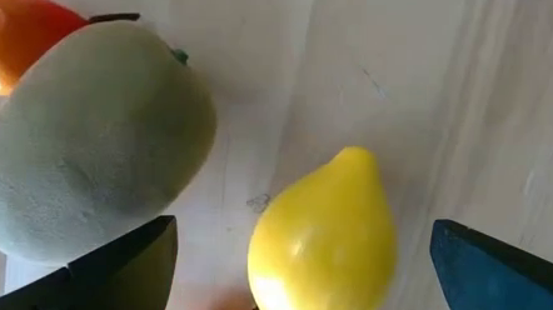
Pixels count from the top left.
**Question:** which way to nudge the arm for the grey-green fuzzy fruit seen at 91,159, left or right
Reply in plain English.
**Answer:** The grey-green fuzzy fruit seen at 91,159 is positioned to the gripper's left.

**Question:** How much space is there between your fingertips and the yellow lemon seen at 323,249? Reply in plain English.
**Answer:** From the fingertips, the distance to the yellow lemon seen at 323,249 comes to 0.005m.

